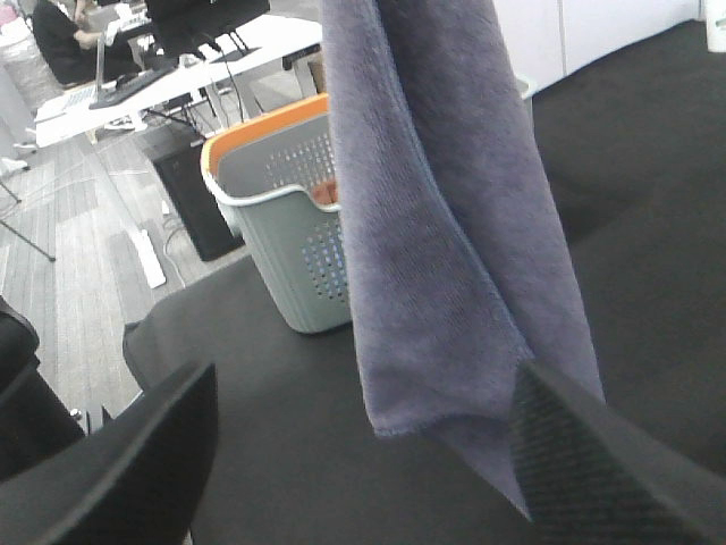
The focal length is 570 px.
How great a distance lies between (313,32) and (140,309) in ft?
3.776

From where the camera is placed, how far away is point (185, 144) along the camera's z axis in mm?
1936

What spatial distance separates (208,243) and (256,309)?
57.24 inches

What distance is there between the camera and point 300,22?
88.18 inches

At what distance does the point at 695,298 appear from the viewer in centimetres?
54.8

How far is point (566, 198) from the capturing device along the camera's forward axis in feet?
2.434

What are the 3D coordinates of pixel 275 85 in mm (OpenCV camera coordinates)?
(-541, -1025, 3497)

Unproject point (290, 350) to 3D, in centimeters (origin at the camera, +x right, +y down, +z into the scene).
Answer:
(-8.1, 11.0, 63.9)

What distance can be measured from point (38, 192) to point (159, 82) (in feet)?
5.641

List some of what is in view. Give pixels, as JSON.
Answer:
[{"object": "towel", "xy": [454, 227]}]

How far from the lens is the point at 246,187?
72.4cm

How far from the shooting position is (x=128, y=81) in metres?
2.106

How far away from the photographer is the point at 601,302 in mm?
576

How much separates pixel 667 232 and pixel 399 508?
1.398ft

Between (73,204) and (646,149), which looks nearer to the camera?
(646,149)

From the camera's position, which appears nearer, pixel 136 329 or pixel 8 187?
pixel 136 329

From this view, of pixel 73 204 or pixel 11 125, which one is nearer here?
pixel 73 204

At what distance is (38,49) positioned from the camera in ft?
12.685
